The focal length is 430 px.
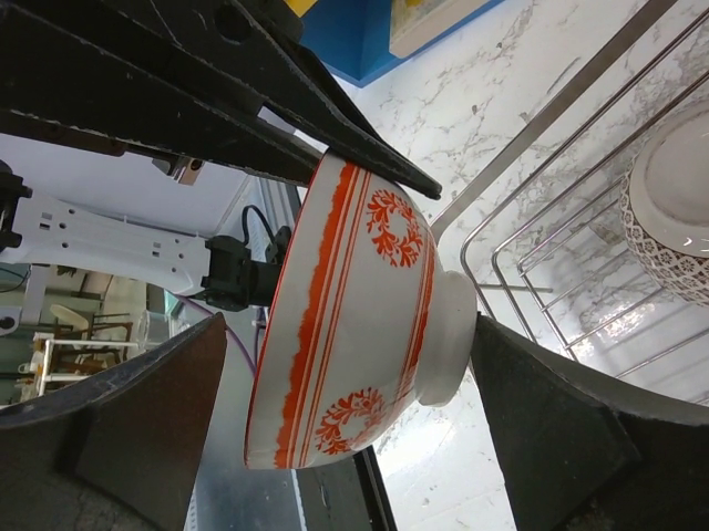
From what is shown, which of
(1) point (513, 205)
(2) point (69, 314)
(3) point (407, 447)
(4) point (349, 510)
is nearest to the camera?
(1) point (513, 205)

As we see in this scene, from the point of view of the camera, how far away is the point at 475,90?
16.45 inches

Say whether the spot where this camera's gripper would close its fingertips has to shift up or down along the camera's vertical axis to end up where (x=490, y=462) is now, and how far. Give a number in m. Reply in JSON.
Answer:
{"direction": "down", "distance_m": 0.135}

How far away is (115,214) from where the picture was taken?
2.701 feet

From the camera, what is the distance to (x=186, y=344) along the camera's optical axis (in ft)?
0.383

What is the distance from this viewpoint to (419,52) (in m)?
0.495

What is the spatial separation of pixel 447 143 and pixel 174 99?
0.367 m

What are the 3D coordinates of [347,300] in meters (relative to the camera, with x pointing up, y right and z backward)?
(-0.008, -0.001, -0.107)

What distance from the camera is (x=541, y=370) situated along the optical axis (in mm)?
96

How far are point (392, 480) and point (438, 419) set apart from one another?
85 mm

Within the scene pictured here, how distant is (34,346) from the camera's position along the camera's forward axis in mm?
3832

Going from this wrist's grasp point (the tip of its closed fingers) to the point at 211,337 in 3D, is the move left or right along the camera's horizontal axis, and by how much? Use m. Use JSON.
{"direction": "left", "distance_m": 0.042}

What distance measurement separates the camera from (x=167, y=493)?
0.337ft

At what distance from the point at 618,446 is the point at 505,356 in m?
0.049

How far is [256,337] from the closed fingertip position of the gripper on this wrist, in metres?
0.569

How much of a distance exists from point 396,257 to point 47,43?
3.57 inches

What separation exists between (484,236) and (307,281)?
30.6 cm

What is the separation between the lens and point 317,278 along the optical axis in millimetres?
106

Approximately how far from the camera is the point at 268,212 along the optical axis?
742 mm

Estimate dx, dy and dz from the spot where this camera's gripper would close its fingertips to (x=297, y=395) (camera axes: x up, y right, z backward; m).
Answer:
(-0.011, -0.012, 0.042)

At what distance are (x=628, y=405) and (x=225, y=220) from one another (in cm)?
89.0

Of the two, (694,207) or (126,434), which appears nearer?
(126,434)

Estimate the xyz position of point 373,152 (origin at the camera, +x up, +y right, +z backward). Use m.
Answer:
(0.034, 0.006, -0.129)

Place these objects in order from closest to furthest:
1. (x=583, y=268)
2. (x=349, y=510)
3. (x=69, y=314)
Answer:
1. (x=583, y=268)
2. (x=349, y=510)
3. (x=69, y=314)

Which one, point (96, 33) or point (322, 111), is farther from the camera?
point (322, 111)

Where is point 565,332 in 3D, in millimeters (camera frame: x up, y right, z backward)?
(-48, 154, -311)

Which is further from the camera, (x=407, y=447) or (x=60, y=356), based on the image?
(x=60, y=356)
